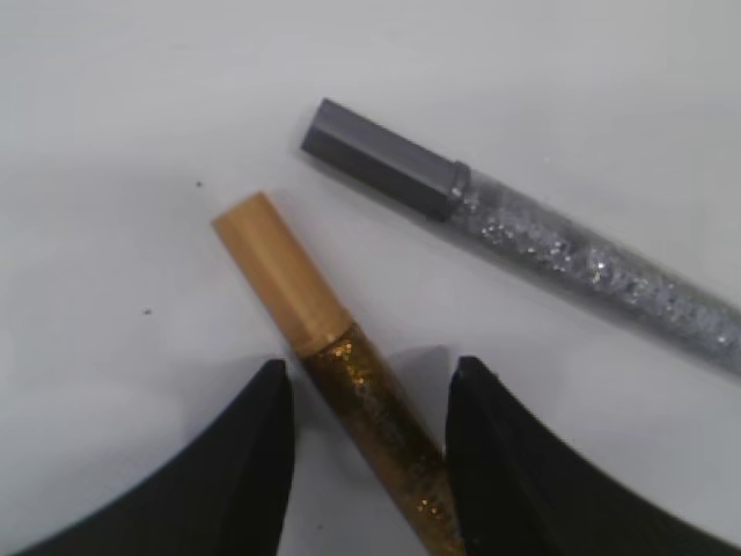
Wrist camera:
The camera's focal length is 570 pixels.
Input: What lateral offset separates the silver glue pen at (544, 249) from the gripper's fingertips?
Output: 0.04 m right
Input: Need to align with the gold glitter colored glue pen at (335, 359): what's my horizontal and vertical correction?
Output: 0.01 m left; 0.01 m up
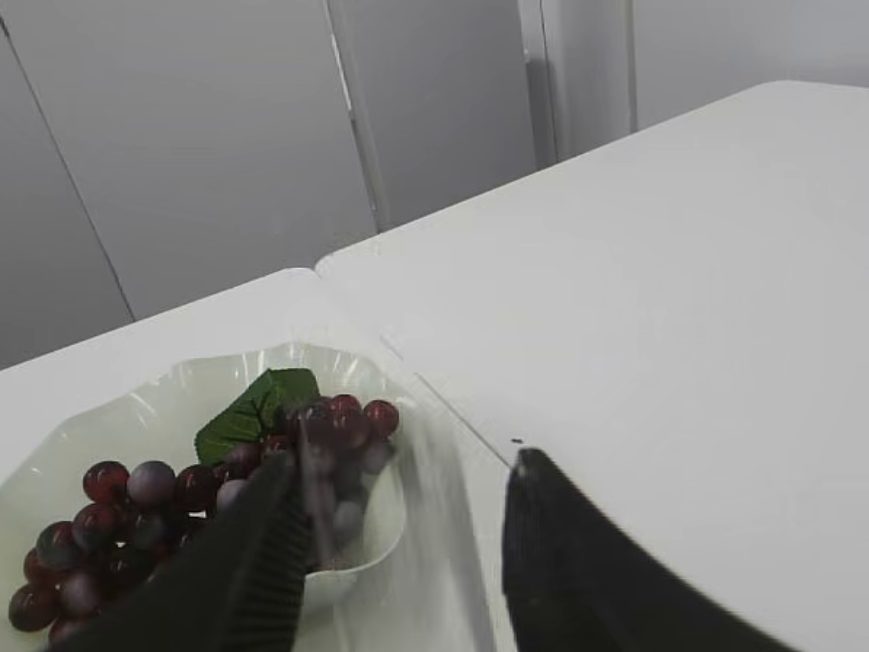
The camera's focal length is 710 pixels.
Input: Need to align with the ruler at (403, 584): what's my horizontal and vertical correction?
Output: 0.00 m right; 0.17 m down
